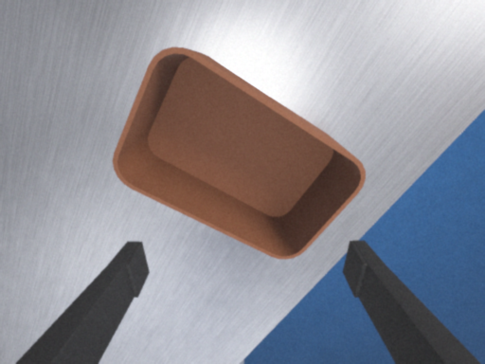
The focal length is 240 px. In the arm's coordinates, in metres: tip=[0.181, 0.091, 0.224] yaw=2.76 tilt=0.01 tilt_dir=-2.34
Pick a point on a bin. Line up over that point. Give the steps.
Bin: at (233, 156)
Going straight down, the gripper lands at: (244, 154)
Error right in the image ≈ -0.013 m
Error up in the image ≈ -0.003 m
Image right, in the arm's axes = (cos(yaw), sin(yaw)) = (cos(2.76), sin(2.76)) = (-0.928, 0.372)
Image up, in the arm's axes = (-sin(yaw), cos(yaw)) = (-0.372, -0.928)
Move = error right × image right + error up × image up = -0.013 × (-0.928, 0.372) + (-0.003) × (-0.372, -0.928) = (0.013, -0.002) m
Target = tip + move = (0.181, 0.091) + (0.013, -0.002) = (0.194, 0.089) m
Distance to move = √(0.013² + (-0.002)²) = 0.013 m
Lined up before the move (within 0.02 m)? 0.013 < 0.02, so yes
